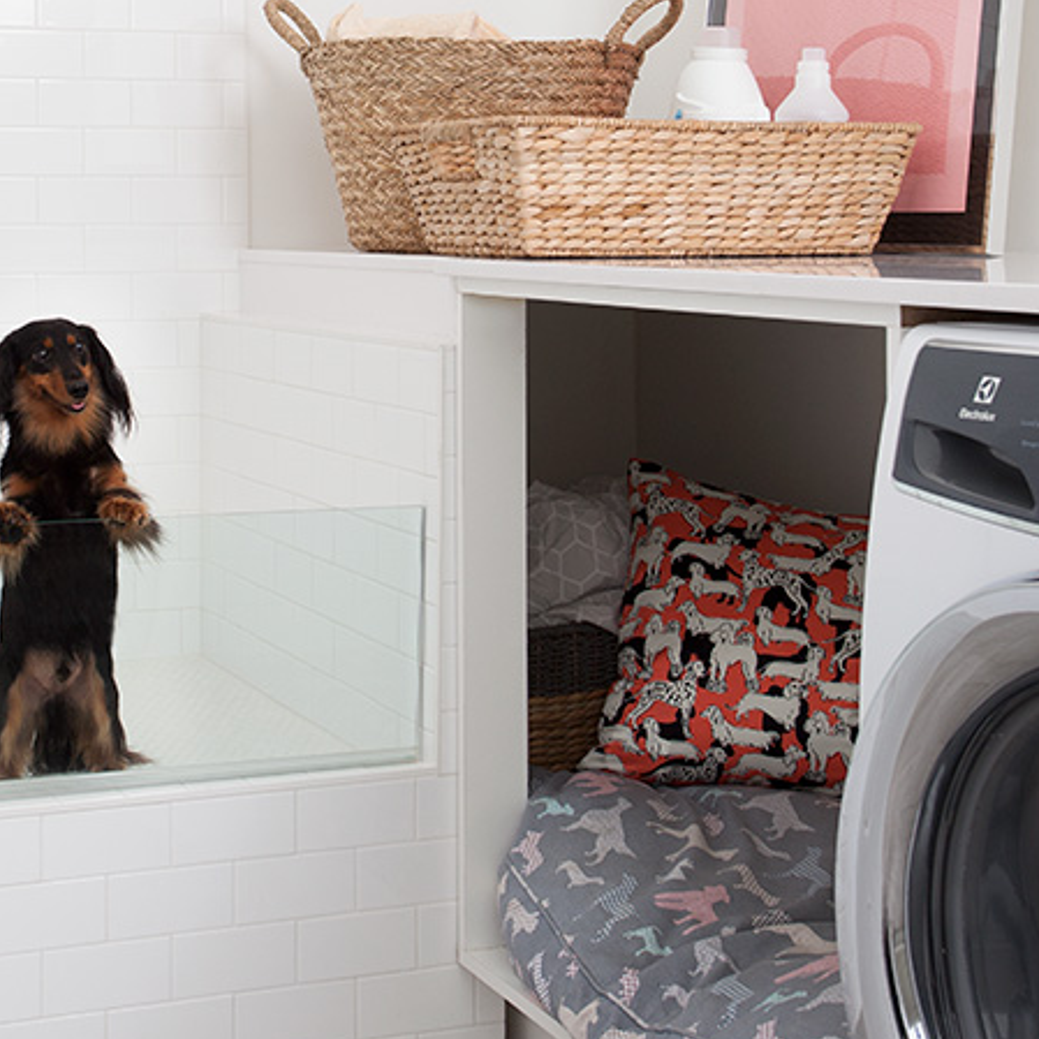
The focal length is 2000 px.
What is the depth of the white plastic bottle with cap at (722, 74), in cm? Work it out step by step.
Opposite edges: (723, 25), (723, 123)
Actual size ≈ 11.4 cm
Size in the image = 123 − 25 = 98 px
Depth = focal length × actual size / size in the image = 2000 × 11.4 / 98 = 232.7 cm
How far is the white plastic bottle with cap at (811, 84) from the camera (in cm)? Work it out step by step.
Opposite edges: (811, 46), (811, 123)
Actual size ≈ 8.9 cm
Size in the image = 123 − 46 = 77 px
Depth = focal length × actual size / size in the image = 2000 × 8.9 / 77 = 231.2 cm
